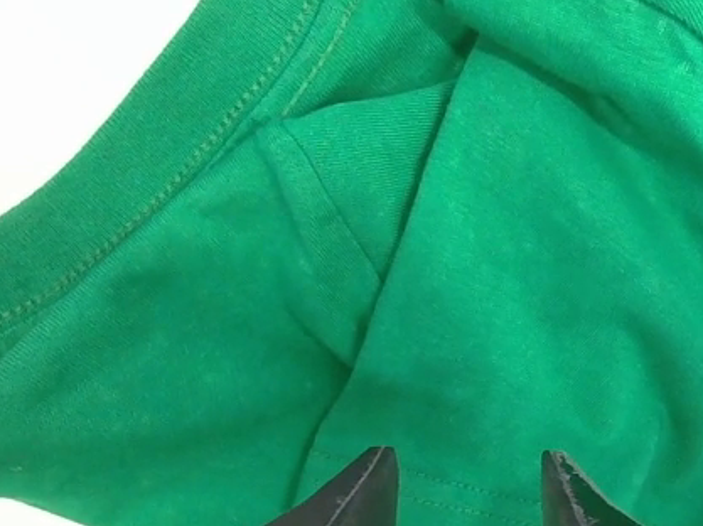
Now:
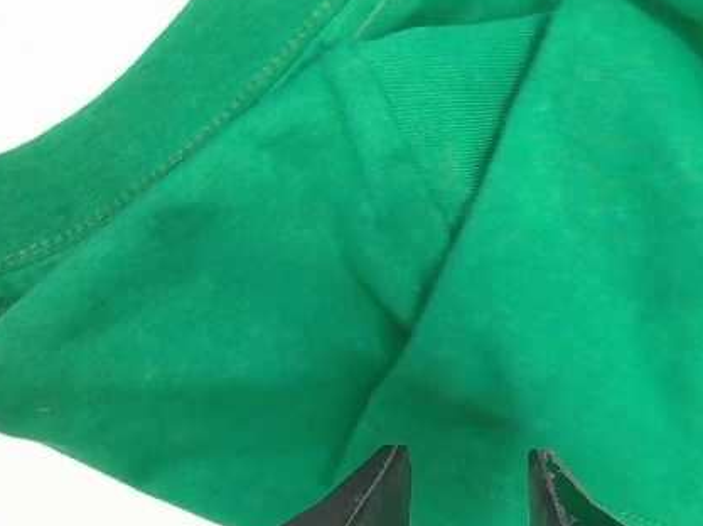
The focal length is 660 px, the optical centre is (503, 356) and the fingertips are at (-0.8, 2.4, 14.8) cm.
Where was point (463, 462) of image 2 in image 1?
[407, 475]
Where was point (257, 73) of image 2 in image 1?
[195, 150]
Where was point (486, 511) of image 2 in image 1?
[432, 519]
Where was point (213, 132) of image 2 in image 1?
[159, 205]
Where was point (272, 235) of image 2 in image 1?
[219, 292]
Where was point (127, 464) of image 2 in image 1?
[98, 512]
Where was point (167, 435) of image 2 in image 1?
[134, 482]
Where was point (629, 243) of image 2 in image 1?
[539, 274]
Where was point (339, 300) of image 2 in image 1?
[285, 346]
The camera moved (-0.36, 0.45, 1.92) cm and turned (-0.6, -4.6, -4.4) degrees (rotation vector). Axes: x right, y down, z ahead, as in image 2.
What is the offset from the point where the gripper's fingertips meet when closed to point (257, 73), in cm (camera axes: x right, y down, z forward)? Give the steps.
Same point in image 1: (195, 150)
Lens distortion: small
Corrected for the turn = (195, 150) rotated by (0.6, 4.6, 4.4) degrees = (273, 129)
Disparity in y = 129 - 73 = 56 px
Pixels from centre = 129 - 356 = -227 px
Depth = (focal length * move down - pixels from centre * move ahead) / disparity = (660 * 0.45 - (-227) * 1.92) / 56 = (297 - (-435.84)) / 56 = 732.84 / 56 = 13.1 cm
Right of the camera = (x - centre x) * depth / focal length = (257 - 503) * 13.1 / 660 = -4.9 cm
Down from the camera = (y - centre y) * depth / focal length = (73 - 356) * 13.1 / 660 = -5.6 cm
From the fingertips = (right, down, depth) - fingertips = (-4.9, -5.6, 13.1) - (-0.8, 2.4, 14.8) = (-4.1, -8.0, -1.7) cm
Would the fingertips close on that exact spot? no
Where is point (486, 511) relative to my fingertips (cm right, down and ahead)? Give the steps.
Same point in image 1: (432, 519)
Lens distortion: small, but the parallax is too slight for a reliable depth
Depth: about 17.0 cm
Right of the camera = (x - centre x) * depth / focal length = (486 - 503) * 17.0 / 660 = -0.4 cm
Down from the camera = (y - centre y) * depth / focal length = (511 - 356) * 17.0 / 660 = 4.0 cm
From the fingertips = (right, down, depth) - fingertips = (-0.4, 4.0, 17.0) - (-0.8, 2.4, 14.8) = (0.4, 1.6, 2.2) cm
Would the fingertips close on that exact spot? no
